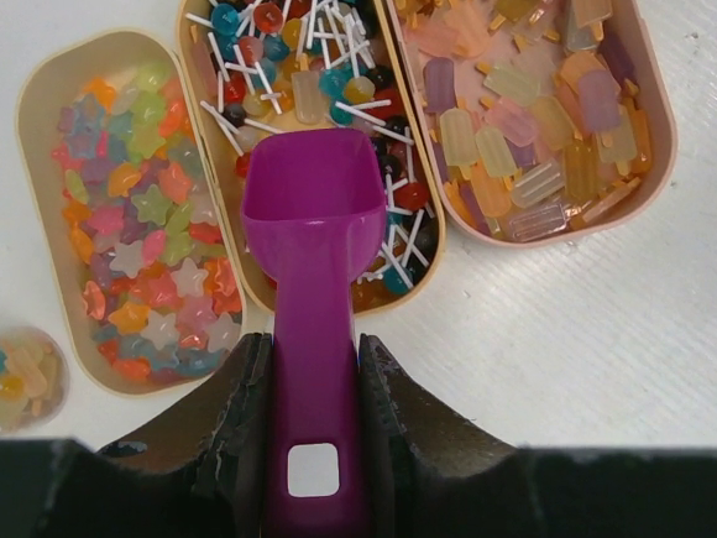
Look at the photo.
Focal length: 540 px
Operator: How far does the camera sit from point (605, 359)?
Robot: 278 mm.
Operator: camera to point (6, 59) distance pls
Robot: 328 mm.
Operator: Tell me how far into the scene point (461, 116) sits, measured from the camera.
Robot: 271 mm.
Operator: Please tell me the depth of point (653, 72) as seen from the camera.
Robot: 233 mm.
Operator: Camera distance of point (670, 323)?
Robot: 273 mm.
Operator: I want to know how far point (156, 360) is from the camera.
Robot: 279 mm.
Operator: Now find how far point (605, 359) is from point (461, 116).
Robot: 142 mm.
